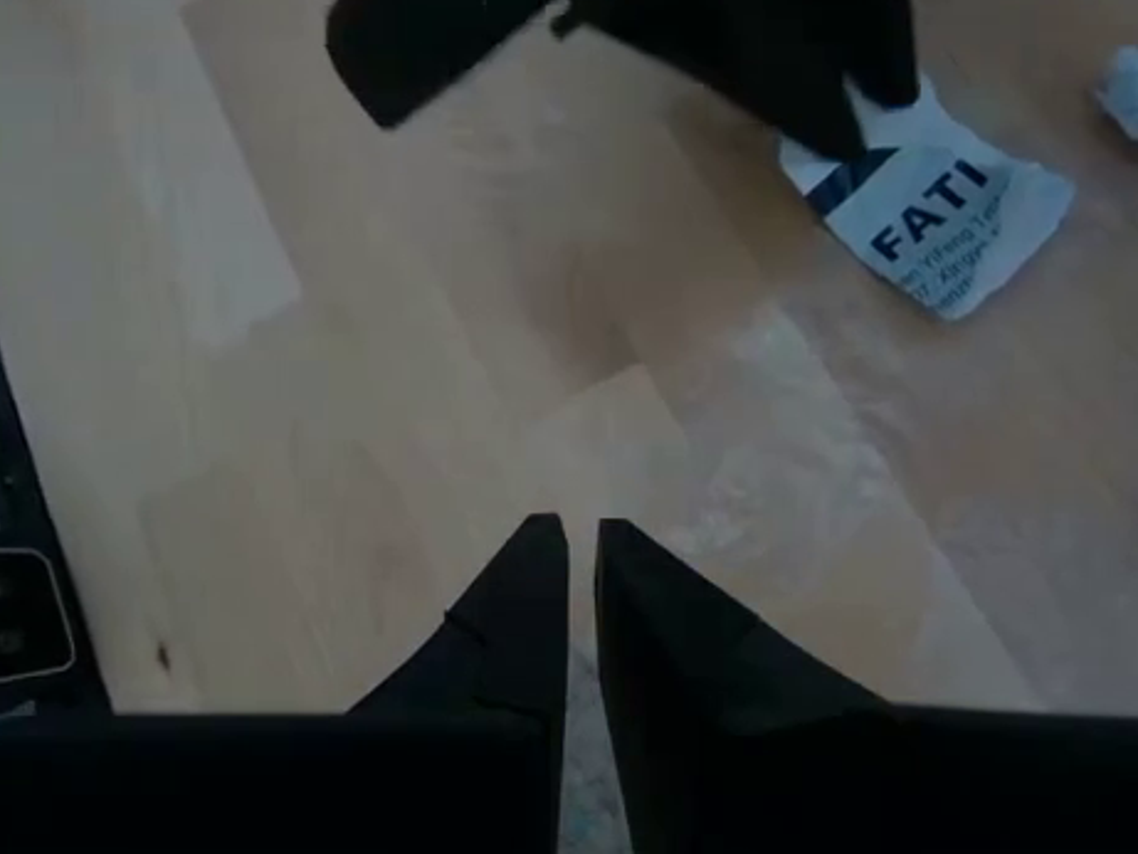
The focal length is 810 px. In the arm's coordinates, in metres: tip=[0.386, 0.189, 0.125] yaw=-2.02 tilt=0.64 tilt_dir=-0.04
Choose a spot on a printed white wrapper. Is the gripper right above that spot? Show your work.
Printed white wrapper: at (944, 211)
Going straight down, the gripper lands at: (658, 572)
Error right in the picture ≈ 0.081 m
Error up in the picture ≈ 0.094 m
Picture right, in the arm's axes = (cos(yaw), sin(yaw)) = (cos(-2.02), sin(-2.02)) = (-0.434, -0.901)
Picture up, in the arm's axes = (-sin(yaw), cos(yaw)) = (0.901, -0.434)
Move = error right × picture right + error up × picture up = 0.081 × (-0.434, -0.901) + 0.094 × (0.901, -0.434) = (0.050, -0.114) m
Goal = tip + move = (0.386, 0.189) + (0.050, -0.114) = (0.436, 0.075) m
Distance to move = √(0.050² + (-0.114)²) = 0.124 m
Lined up (within 0.02 m)? 0.124 ≥ 0.02, so no
